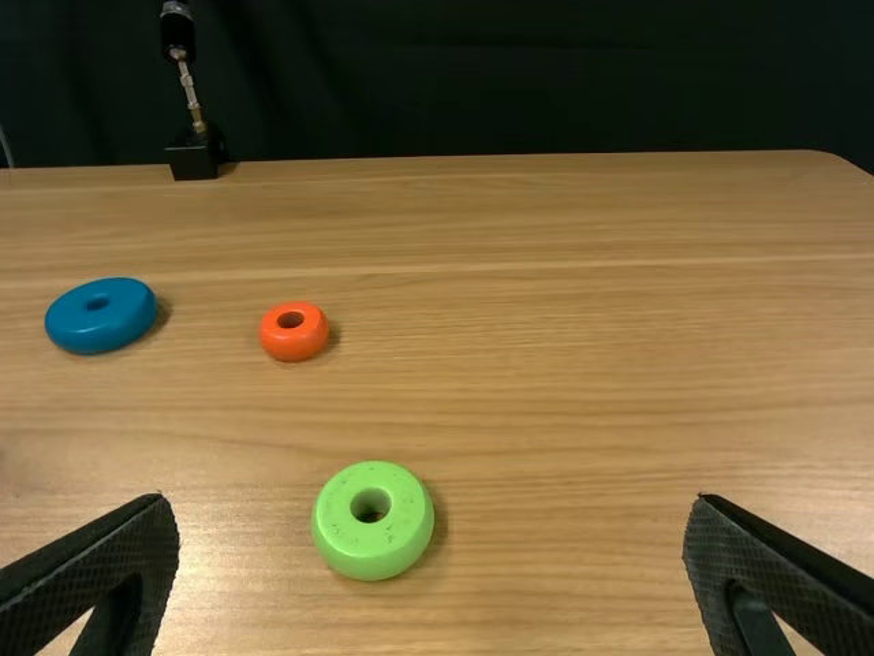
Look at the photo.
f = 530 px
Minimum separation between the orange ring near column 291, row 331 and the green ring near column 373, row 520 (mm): 100
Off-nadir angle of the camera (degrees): 51
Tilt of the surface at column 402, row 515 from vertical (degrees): 90
